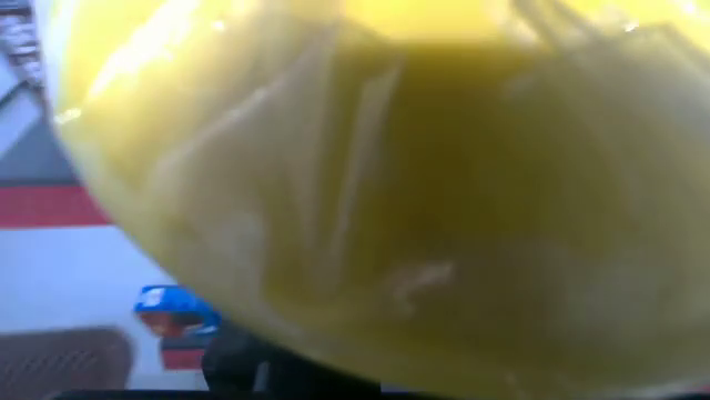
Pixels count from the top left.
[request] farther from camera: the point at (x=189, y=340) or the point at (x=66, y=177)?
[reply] The point at (x=189, y=340)
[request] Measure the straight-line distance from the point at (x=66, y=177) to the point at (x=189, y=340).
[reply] Roughly 0.419 meters
